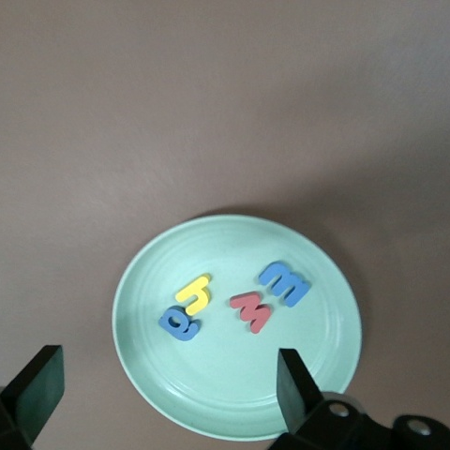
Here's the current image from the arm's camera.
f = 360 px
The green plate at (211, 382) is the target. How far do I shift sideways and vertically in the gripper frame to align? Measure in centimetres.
Right: 2.5 cm / down: 8.8 cm
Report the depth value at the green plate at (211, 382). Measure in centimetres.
32.4 cm
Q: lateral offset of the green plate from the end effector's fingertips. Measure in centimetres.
Right: 2.5 cm
